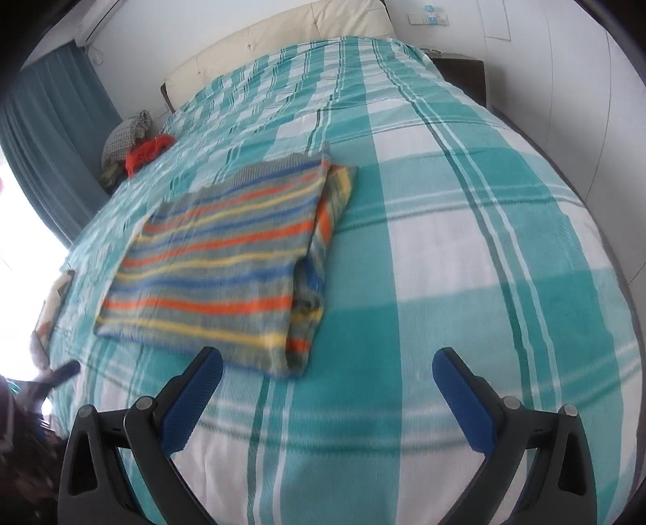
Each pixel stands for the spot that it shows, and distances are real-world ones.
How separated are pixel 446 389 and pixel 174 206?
459 millimetres

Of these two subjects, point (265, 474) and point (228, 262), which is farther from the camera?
point (228, 262)

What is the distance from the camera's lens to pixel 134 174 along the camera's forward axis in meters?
1.019

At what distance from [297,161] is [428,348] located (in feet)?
0.832

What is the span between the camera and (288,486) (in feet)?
0.383

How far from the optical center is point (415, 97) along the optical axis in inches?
13.65

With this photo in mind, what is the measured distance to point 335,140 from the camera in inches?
12.53

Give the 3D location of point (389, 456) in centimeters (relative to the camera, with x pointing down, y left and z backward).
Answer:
(10.1, -3.6, -11.3)

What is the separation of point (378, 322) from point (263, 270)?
10.3 cm

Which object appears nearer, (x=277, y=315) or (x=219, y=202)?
(x=277, y=315)

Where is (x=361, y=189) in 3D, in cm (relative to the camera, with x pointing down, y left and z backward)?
(-9.0, -3.6, -23.8)

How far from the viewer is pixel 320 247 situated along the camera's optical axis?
202mm

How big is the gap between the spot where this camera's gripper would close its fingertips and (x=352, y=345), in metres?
0.034

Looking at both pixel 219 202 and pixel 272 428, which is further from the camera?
pixel 219 202

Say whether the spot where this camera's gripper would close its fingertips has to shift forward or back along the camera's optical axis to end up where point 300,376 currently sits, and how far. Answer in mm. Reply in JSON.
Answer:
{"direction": "forward", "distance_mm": 28}

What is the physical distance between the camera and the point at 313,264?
0.195 m

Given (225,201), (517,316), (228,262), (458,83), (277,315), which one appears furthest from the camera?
(458,83)

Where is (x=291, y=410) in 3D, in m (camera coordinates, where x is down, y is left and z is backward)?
(0.087, 0.023, -0.147)

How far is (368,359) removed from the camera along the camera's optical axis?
15.0 centimetres

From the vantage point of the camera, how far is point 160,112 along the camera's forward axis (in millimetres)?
1498

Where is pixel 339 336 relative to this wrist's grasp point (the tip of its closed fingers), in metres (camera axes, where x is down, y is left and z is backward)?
(0.002, -0.008, -0.036)

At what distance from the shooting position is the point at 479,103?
3.140 ft

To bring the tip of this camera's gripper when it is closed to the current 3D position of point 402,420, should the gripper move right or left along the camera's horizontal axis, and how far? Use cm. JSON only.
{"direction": "right", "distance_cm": 4.3}

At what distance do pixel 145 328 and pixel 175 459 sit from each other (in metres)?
0.140

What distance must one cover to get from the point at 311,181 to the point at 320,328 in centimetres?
15.8

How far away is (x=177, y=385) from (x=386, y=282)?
14.6 cm

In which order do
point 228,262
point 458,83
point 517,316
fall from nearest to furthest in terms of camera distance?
point 517,316, point 228,262, point 458,83
